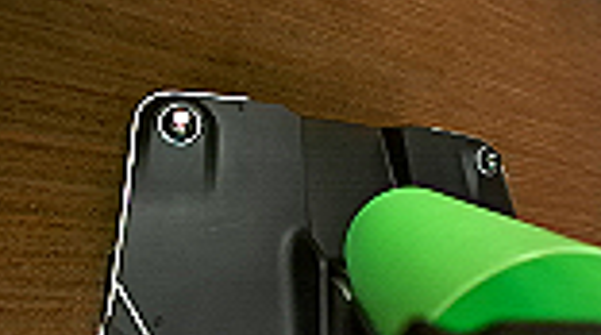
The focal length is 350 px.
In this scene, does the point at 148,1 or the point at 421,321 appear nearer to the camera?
the point at 421,321

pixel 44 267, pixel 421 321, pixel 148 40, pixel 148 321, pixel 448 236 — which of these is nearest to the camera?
pixel 421 321

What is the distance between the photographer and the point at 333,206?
1.742ft

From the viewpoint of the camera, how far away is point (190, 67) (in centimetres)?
74.0

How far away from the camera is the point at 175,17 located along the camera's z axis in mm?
765

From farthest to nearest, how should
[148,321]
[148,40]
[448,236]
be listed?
[148,40]
[148,321]
[448,236]

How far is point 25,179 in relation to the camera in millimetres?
555

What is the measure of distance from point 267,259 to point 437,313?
0.338 meters

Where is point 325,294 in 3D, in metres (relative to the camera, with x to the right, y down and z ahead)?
(0.029, 0.146, 0.403)

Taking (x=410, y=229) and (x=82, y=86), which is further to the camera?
(x=82, y=86)

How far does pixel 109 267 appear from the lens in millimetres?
404

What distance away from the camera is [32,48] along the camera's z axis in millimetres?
629

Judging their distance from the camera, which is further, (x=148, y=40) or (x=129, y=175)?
(x=148, y=40)

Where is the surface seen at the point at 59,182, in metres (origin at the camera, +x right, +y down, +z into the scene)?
(-0.355, 0.023, 0.519)

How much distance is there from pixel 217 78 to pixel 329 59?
33.4 cm

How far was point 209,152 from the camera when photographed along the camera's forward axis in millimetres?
457

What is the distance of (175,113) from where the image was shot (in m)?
0.457

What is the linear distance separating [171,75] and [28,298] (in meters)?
0.415

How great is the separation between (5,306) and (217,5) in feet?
2.265

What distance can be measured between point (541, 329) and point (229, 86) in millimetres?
552

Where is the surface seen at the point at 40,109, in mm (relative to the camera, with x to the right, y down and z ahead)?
(-426, -95, 577)

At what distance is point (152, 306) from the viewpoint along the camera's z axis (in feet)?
1.246

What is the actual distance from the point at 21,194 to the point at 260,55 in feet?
1.573
